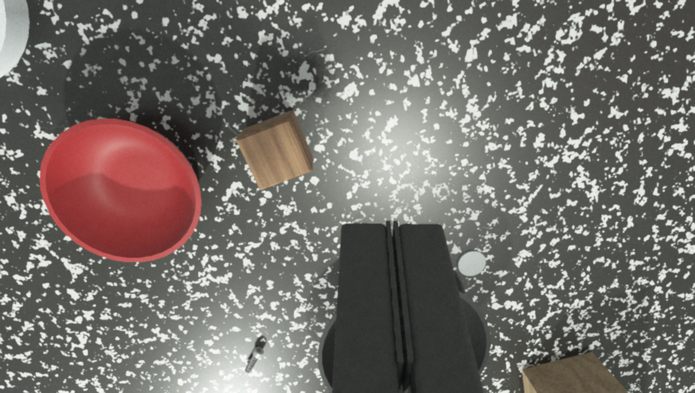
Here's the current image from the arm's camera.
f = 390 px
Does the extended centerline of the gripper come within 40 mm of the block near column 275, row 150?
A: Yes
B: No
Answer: B
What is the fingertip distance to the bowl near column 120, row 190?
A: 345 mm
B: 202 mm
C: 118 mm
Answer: B
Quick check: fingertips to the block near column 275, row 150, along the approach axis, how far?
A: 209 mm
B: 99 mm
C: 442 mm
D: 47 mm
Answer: B
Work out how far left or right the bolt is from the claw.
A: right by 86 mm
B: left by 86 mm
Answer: B
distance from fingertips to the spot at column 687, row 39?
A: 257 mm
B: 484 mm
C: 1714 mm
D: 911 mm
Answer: A
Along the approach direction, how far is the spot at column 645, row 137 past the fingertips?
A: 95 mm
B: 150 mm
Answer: B
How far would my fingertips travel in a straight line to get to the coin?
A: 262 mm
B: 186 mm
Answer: B
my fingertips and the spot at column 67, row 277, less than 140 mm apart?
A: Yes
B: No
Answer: B
